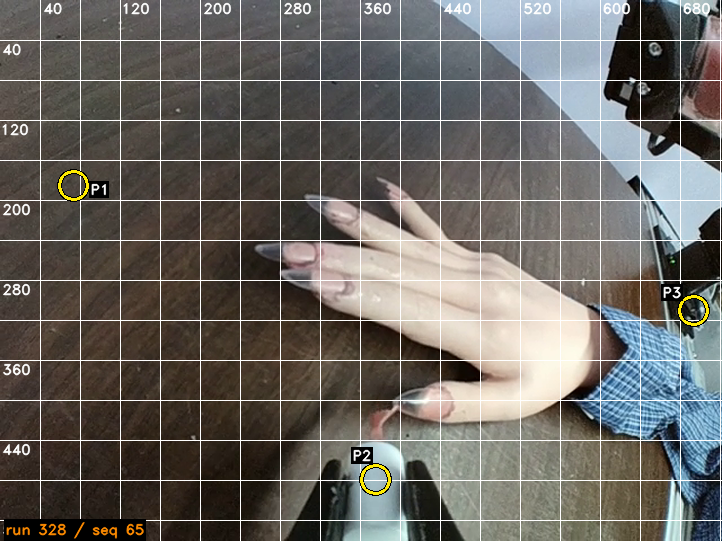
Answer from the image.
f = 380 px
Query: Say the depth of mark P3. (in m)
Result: 0.399
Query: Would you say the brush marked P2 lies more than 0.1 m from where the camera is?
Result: Nope.
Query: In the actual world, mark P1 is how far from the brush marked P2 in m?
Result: 0.157
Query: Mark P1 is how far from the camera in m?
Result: 0.122
